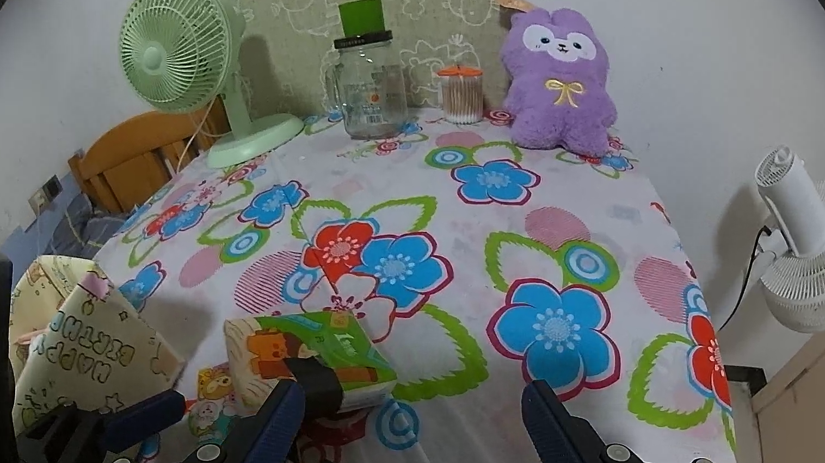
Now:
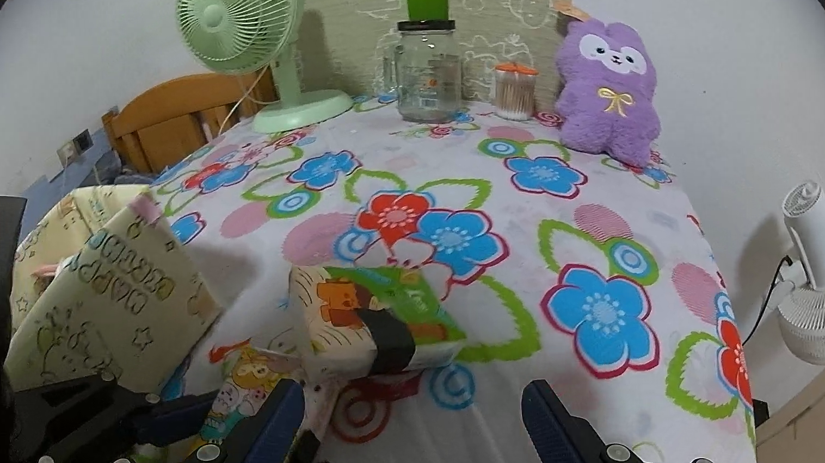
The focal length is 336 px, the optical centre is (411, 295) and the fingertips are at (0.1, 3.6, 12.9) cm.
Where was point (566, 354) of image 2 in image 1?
[515, 380]
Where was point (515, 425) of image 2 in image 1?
[461, 460]
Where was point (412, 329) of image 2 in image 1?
[340, 375]
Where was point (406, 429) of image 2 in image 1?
out of view
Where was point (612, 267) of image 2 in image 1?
[566, 276]
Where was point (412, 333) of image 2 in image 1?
[340, 379]
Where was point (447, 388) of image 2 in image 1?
[392, 428]
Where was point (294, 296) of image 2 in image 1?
[228, 351]
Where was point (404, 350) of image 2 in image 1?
[333, 396]
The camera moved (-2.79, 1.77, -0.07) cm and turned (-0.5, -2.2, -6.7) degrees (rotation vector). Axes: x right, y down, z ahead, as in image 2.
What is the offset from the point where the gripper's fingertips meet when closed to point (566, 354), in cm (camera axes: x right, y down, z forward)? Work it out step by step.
Match in image 1: (515, 380)
Lens distortion: too large to triangulate
Estimated depth ≈ 16.3 cm
Right of the camera ≈ 8.2 cm
Down from the camera ≈ 3.1 cm
From the fingertips = (right, down, depth) − fingertips = (8.2, 3.1, 16.3) − (0.1, 3.6, 12.9) = (8.1, -0.5, 3.4) cm
Would the fingertips close on that exact spot? no
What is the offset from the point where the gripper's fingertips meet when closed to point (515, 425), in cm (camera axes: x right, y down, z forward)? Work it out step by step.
Match in image 1: (461, 460)
Lens distortion: too large to triangulate
Estimated depth ≈ 14.0 cm
Right of the camera ≈ 4.7 cm
Down from the camera ≈ 5.9 cm
From the fingertips = (right, down, depth) − fingertips = (4.7, 5.9, 14.0) − (0.1, 3.6, 12.9) = (4.6, 2.3, 1.1) cm
Would the fingertips close on that exact spot? no
